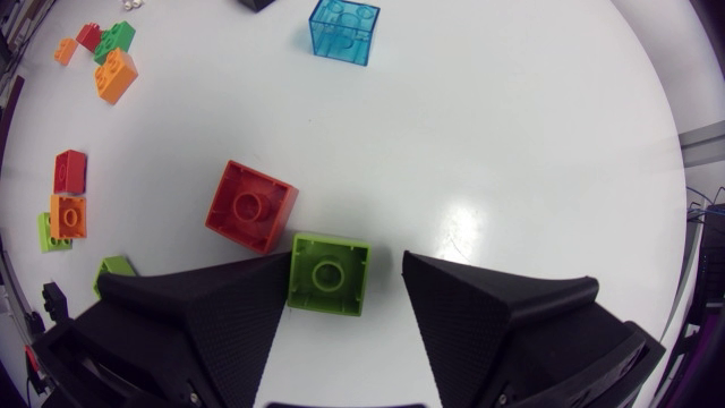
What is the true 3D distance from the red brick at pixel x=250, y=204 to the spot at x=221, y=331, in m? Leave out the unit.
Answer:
0.064
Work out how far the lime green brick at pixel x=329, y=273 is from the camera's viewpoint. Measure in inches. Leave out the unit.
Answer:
4.2
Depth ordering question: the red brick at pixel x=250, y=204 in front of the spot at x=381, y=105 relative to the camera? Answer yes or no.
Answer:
Yes.
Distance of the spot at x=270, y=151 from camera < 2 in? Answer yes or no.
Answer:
No.
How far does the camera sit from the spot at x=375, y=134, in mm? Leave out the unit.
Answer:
128
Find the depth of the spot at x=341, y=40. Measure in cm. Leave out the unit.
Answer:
11.4
